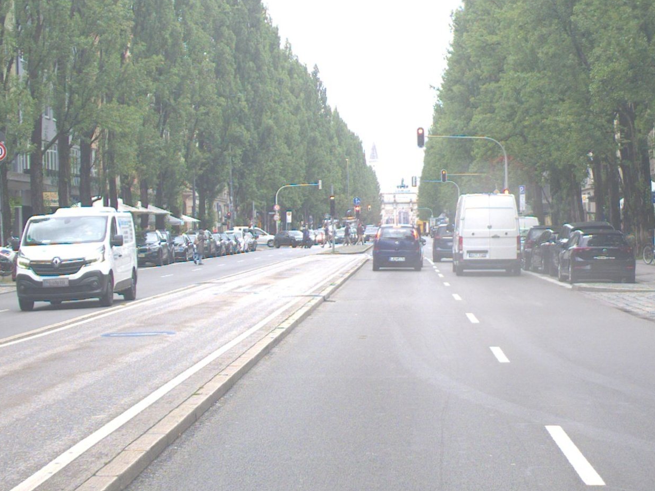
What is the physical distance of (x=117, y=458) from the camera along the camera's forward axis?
1127cm

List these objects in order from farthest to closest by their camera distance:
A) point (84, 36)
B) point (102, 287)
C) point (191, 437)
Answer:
point (84, 36), point (102, 287), point (191, 437)

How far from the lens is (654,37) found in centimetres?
5107

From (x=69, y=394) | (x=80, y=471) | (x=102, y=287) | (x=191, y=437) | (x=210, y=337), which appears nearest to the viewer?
(x=80, y=471)

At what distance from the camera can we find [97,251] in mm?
36728

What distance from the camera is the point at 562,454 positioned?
39.2 feet

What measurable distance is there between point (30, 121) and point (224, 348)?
167ft

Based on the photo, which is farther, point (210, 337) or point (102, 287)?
point (102, 287)

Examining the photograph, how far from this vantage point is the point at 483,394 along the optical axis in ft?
53.7

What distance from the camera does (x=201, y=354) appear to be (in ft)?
65.7

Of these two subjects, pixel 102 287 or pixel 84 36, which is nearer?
pixel 102 287

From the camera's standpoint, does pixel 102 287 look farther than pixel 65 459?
Yes

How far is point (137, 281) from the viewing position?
125ft

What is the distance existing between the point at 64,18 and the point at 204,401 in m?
63.9

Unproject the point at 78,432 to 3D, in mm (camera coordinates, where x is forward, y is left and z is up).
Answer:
(12584, 1711, -1282)

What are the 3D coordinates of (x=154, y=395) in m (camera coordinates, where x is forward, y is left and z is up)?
(15.27, 1.44, -1.24)

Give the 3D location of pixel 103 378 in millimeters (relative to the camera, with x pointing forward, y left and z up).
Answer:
(16893, 2065, -1218)

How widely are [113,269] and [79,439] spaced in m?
24.8

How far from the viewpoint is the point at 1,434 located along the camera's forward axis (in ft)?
41.1

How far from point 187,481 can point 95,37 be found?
67831 millimetres

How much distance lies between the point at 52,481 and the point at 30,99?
6285 cm

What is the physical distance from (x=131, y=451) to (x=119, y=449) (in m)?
0.12

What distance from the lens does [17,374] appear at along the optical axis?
57.8 feet
